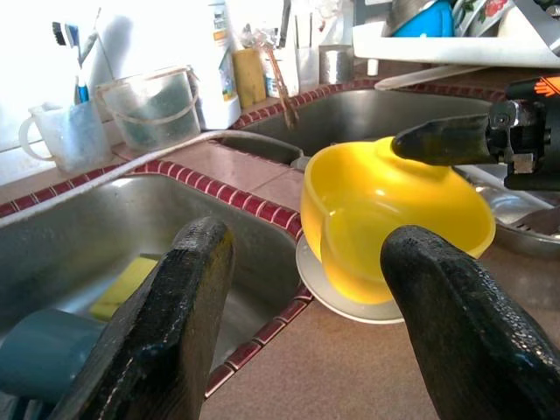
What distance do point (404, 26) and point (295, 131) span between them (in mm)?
319

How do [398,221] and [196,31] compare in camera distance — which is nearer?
[398,221]

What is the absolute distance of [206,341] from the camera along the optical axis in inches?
2.94

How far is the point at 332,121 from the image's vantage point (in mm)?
725

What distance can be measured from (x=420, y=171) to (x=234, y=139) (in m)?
0.35

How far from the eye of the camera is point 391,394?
6.57 inches

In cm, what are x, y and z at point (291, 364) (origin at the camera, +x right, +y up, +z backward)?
(0.5, -8.2, -18.6)

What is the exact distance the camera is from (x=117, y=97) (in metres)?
0.41

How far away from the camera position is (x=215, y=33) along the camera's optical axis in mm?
470

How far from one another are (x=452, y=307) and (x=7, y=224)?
427 mm

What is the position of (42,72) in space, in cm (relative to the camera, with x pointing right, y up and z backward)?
(-29.2, 16.7, -42.3)

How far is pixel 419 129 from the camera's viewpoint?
23.5 cm

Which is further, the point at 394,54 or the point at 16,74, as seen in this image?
the point at 394,54

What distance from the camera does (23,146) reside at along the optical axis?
42.9 cm

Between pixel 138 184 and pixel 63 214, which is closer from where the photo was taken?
pixel 63 214

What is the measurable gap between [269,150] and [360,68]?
1.104ft

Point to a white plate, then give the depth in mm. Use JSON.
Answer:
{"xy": [351, 306], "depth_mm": 204}

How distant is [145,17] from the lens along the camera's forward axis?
1.605 ft
